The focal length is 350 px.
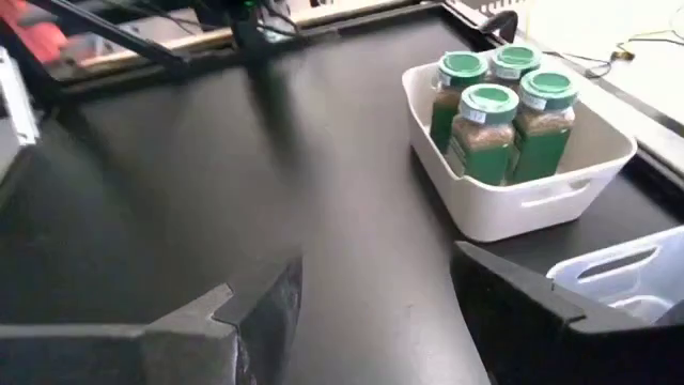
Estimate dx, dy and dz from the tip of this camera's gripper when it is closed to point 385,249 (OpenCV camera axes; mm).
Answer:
(26, 34, 220)

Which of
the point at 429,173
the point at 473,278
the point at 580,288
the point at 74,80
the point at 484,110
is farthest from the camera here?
the point at 74,80

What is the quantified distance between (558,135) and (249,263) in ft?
1.002

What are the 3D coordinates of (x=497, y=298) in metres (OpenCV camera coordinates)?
(0.034, 0.024, 0.078)

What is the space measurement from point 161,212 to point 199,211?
4.7cm

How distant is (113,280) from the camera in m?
0.343

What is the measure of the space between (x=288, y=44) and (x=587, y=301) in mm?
682

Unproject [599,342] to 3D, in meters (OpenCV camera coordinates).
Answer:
(0.037, 0.022, 0.050)

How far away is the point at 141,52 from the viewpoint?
0.593 m

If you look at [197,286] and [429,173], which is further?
[429,173]

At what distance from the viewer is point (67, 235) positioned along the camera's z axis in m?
0.393

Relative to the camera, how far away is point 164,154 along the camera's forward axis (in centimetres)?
47.7

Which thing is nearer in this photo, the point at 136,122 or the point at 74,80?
the point at 136,122

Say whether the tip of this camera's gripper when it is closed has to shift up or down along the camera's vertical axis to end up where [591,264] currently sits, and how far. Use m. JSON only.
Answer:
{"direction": "down", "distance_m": 0.025}

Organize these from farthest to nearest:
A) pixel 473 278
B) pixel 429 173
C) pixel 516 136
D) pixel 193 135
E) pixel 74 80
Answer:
pixel 74 80 → pixel 193 135 → pixel 429 173 → pixel 516 136 → pixel 473 278

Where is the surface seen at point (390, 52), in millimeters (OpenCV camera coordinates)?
(77, -248, 607)

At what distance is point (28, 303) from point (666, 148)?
67.9 centimetres

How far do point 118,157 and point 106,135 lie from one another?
0.258 ft

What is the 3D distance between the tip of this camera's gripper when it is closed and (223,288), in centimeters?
5.2

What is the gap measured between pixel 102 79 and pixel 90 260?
438 mm

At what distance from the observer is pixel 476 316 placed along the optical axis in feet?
0.289

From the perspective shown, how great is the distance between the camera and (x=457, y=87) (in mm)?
329

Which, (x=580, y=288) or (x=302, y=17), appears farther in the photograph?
(x=302, y=17)

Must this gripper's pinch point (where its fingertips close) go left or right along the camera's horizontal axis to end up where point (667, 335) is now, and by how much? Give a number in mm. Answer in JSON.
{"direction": "right", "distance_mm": 28}

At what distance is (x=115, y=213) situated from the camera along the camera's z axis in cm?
40.9

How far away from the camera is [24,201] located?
44.8 cm

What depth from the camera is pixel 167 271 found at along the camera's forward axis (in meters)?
0.343
